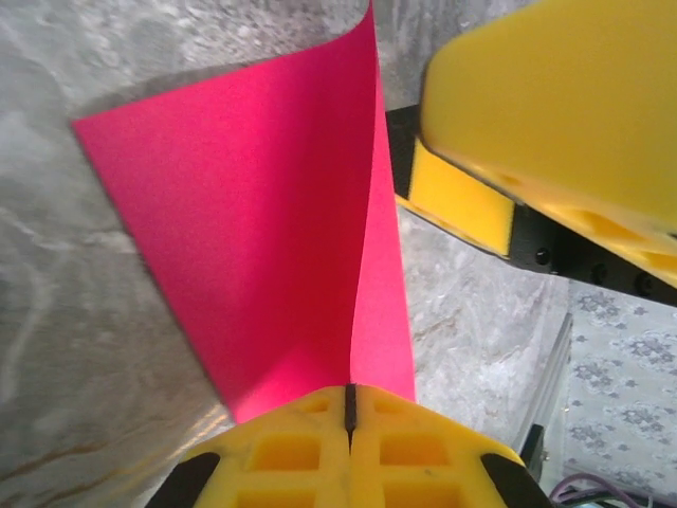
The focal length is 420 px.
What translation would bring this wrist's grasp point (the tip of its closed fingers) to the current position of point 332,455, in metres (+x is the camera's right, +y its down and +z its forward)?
(-0.003, -0.005, -0.031)

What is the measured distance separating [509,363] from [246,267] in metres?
0.28

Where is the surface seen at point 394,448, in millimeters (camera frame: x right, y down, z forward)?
(8, 32, 69)

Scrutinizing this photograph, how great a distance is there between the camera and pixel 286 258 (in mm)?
105

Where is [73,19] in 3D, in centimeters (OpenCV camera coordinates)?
(-4.3, -3.7, 6.5)

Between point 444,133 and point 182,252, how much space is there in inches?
2.18

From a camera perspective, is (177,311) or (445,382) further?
(445,382)

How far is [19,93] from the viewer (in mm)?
61

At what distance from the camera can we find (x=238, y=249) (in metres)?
0.09

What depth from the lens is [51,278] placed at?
0.07 metres

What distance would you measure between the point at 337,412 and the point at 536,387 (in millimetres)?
415

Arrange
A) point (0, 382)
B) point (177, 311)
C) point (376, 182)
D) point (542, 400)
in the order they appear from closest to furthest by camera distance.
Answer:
point (0, 382), point (177, 311), point (376, 182), point (542, 400)

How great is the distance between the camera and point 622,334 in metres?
0.56

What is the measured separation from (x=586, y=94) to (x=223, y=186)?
0.07 metres

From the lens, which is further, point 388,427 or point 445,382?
point 445,382

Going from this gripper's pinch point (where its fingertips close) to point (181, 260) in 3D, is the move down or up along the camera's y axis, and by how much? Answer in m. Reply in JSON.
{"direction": "up", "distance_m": 0.034}

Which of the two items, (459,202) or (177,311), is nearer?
(177,311)

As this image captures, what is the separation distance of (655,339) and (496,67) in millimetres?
633

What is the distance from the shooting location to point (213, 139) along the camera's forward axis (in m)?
0.09

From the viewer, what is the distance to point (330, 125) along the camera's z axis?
11.2 centimetres

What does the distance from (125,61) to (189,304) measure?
0.05 meters

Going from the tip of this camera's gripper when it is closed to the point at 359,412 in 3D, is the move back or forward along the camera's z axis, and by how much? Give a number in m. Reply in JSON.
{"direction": "back", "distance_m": 0.018}

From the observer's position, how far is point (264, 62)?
3.78 inches

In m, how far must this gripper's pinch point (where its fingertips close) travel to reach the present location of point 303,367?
0.02

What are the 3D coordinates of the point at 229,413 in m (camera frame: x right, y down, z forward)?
(-0.028, 0.038, 0.099)

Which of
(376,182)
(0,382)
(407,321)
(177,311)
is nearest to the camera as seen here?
(0,382)

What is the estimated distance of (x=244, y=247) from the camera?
95 mm
